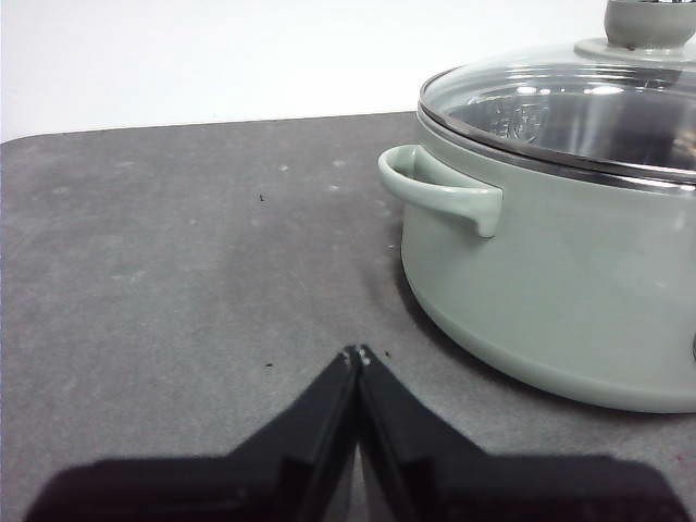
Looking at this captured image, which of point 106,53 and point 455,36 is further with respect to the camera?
point 455,36

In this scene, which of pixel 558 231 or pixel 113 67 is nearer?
pixel 558 231

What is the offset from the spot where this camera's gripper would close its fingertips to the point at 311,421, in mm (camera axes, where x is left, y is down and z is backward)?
(8, 2, 43)

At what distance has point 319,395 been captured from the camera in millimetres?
101

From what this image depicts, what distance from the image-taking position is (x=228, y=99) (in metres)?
0.73

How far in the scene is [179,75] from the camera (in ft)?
2.28

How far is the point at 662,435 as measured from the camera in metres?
0.25

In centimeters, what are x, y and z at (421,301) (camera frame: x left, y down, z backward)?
(-4.1, 2.6, -31.3)

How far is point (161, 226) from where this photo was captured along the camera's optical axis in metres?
0.46

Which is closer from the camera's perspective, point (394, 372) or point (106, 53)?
point (394, 372)

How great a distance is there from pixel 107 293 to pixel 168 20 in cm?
45.0

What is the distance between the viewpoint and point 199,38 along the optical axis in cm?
67.5

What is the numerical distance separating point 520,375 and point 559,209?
3.94 inches

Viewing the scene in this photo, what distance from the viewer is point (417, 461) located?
66mm

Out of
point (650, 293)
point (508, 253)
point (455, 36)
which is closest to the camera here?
point (650, 293)

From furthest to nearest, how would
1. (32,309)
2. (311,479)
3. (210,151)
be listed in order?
(210,151) > (32,309) > (311,479)

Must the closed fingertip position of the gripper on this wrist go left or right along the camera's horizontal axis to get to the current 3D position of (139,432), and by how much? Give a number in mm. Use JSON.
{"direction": "left", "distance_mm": 114}

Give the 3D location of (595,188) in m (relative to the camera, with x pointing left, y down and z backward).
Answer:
(-0.096, -0.029, -0.198)

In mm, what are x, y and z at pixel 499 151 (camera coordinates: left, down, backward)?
(-64, -49, -221)

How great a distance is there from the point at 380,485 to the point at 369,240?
342mm

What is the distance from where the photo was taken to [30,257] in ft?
1.36

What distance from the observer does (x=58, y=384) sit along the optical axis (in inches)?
11.49

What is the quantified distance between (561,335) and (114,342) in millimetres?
269

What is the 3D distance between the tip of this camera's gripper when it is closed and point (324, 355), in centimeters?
17.9

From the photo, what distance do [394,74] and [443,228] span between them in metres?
0.56

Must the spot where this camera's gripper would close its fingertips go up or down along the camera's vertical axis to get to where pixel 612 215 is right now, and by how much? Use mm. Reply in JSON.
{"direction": "up", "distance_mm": 45}
